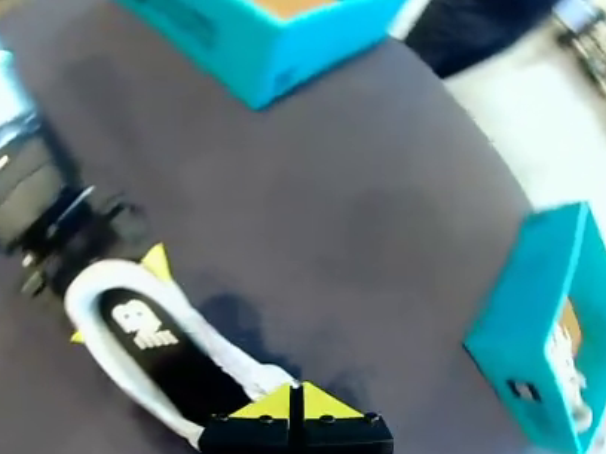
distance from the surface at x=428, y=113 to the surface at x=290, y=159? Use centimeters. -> Approximately 25.6 centimeters.
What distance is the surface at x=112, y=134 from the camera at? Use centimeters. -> Depth: 30.5 centimeters.
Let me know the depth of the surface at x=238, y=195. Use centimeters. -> It's roughly 33.2 centimeters from the lens.
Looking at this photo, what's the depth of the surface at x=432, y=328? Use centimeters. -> Approximately 36.6 centimeters.
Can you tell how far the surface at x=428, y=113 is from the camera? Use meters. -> It's roughly 0.452 meters from the lens.
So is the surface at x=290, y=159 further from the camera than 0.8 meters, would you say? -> No.
